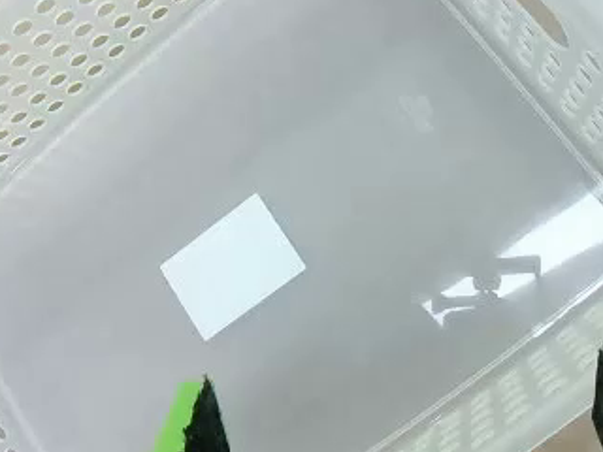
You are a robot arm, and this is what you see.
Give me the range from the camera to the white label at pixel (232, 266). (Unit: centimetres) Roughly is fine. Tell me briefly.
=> The distance from the camera to the white label at pixel (232, 266) is 25 cm.
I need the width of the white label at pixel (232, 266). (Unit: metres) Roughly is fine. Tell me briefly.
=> Side to side, the width of the white label at pixel (232, 266) is about 0.03 m.
